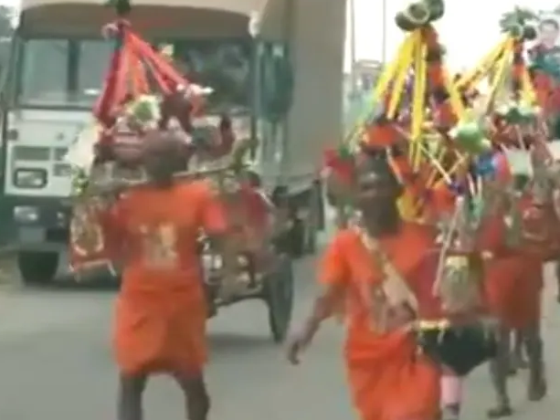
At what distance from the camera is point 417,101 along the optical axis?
12636mm

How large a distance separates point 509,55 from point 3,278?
427 inches

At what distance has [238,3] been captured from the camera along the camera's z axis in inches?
907

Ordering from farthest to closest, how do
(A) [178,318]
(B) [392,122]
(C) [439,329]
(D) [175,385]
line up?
(D) [175,385], (B) [392,122], (A) [178,318], (C) [439,329]

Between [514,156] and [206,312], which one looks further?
[514,156]

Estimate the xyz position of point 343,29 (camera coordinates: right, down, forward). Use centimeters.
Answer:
(91, -258, 3310)

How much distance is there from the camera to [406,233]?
8.74 m

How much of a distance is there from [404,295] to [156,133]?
2342 millimetres

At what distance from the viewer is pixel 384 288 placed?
855cm

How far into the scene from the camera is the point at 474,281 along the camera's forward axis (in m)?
9.06

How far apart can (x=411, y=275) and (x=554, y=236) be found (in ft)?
17.4

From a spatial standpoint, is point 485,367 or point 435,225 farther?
point 485,367

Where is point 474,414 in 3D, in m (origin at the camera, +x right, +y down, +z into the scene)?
(1.11, 1.17, 13.24)

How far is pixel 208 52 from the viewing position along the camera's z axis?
2325 cm

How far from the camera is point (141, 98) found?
13.2 meters

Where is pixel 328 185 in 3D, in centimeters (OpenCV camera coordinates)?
(26, -13, 1246)

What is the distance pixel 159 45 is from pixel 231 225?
11.1m

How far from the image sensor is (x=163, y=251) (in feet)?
33.9

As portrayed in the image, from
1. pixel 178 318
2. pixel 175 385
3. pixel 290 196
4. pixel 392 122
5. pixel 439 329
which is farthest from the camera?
pixel 290 196

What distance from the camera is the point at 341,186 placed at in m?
11.8

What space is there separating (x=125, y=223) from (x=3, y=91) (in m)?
13.4

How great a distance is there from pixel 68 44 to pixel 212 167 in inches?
341

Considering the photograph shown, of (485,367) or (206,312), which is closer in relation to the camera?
(206,312)
